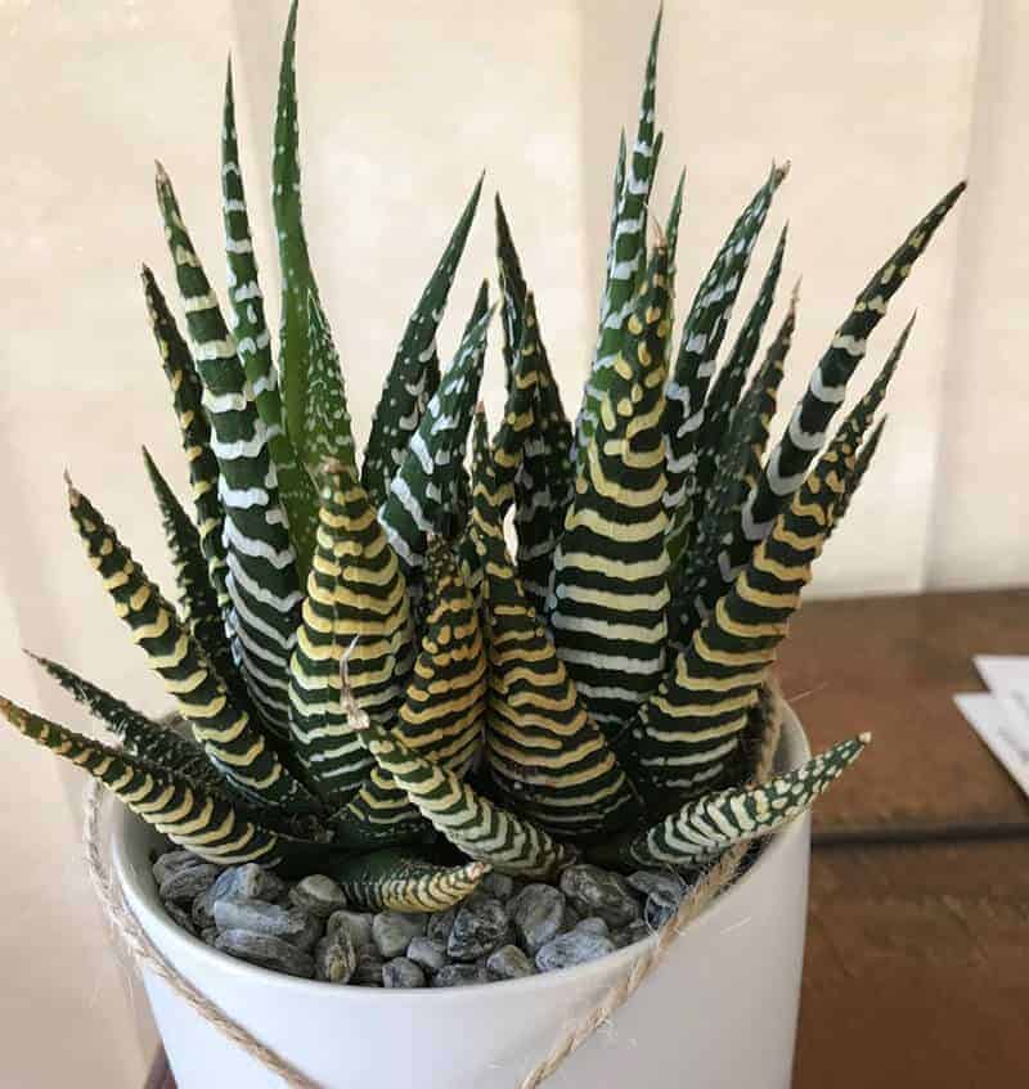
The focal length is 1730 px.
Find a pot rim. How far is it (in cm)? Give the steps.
Position in the image: (338, 993)
Edge pixels: (153, 941), (801, 833)
Size in the image = sqrt((801 - 153)^2 + (941 - 833)^2) = 657 px
Physical size ≈ 9.6 cm
Depth = focal length * physical size / size in the image = 1730 * 9.6 / 657 = 25.3 cm
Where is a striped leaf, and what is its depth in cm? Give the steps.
Position in the image: (242, 486)
Edge pixels: (161, 170), (284, 729)
Size in the image = sqrt((284 - 161)^2 + (729 - 170)^2) = 572 px
Physical size ≈ 8.5 cm
Depth = focal length * physical size / size in the image = 1730 * 8.5 / 572 = 25.7 cm
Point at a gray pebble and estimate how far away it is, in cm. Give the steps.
Position in the image: (268, 921)
Edge pixels: (215, 909), (320, 932)
Size in the image = sqrt((320 - 215)^2 + (932 - 909)^2) = 107 px
Physical size ≈ 1.6 cm
Depth = focal length * physical size / size in the image = 1730 * 1.6 / 107 = 25.9 cm
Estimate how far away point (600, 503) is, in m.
0.24
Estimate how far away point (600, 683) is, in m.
0.27
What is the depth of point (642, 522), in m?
0.24
